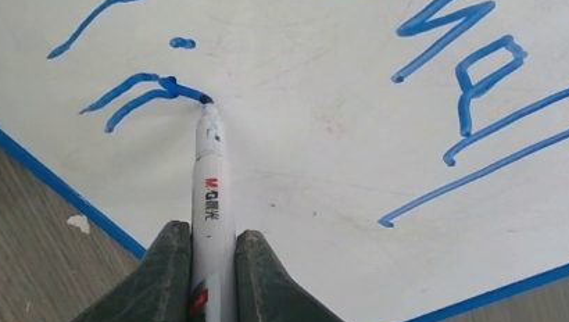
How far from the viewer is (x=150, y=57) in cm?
17.3

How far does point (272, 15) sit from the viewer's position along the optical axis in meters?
0.165

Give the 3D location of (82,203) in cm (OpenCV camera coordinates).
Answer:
(-7.4, 1.5, 21.2)

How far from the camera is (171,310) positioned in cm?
9.1

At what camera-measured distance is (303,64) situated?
17.4 cm

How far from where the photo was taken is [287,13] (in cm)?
16.4

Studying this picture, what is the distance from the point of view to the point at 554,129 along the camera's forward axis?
18.7 cm

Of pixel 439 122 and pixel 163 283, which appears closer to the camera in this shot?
pixel 163 283

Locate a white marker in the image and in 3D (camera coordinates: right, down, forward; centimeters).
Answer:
[208, 183], at (-1.9, 0.6, 14.5)

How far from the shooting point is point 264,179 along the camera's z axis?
0.202m

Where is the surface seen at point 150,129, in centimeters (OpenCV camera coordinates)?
(-4.3, -1.0, 19.0)

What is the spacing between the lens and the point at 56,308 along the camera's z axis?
0.758 ft

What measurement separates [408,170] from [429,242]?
0.035 m

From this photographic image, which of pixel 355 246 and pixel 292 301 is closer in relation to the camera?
pixel 292 301

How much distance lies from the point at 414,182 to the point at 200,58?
8.1 cm

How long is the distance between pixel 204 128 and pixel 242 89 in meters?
0.021

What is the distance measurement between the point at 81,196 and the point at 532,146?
0.494ft

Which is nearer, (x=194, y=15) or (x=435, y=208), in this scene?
(x=194, y=15)
